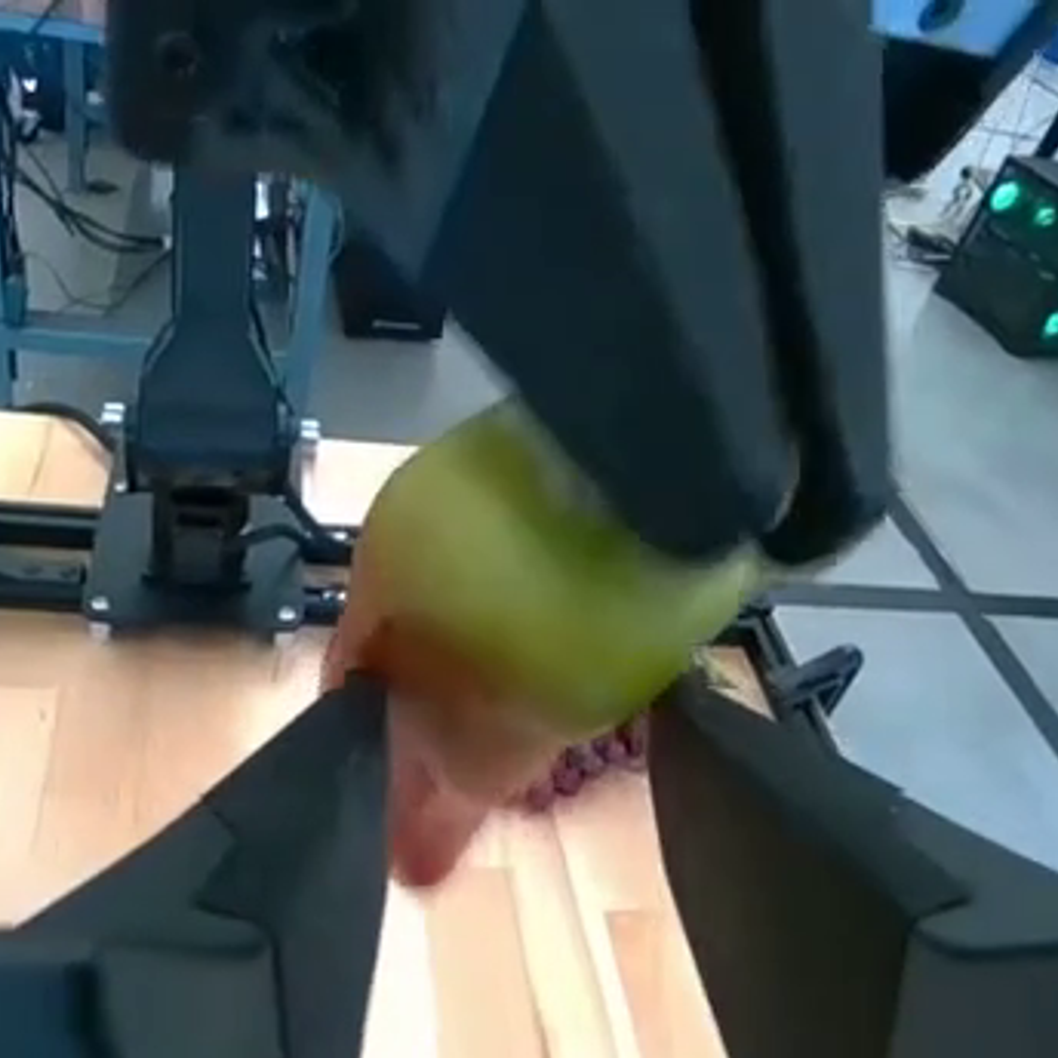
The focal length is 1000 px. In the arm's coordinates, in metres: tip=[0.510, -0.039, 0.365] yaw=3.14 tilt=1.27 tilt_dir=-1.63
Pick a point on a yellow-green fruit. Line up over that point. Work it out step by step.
Yellow-green fruit: pixel (518, 570)
Spot straight below the gripper: (535, 719)
Gap right in the picture ≈ -0.008 m
Gap up in the picture ≈ -0.007 m (measured parallel to the ground, though from here the point appears above the landing spot)
Picture right, in the arm's axes = (cos(yaw), sin(yaw)) = (cos(3.14), sin(3.14)) = (-1.000, 0.002)
Picture up, in the arm's axes = (-sin(yaw), cos(yaw)) = (-0.002, -1.000)
Move = gap right × picture right + gap up × picture up = -0.008 × (-1.000, 0.002) + (-0.007) × (-0.002, -1.000) = (0.008, 0.007) m
Goal = tip + move = (0.510, -0.039) + (0.008, 0.007) = (0.518, -0.032) m
Distance to move = √(0.008² + 0.007²) = 0.011 m
Lined up to begin with (within 0.02 m)? 0.011 < 0.02, so yes
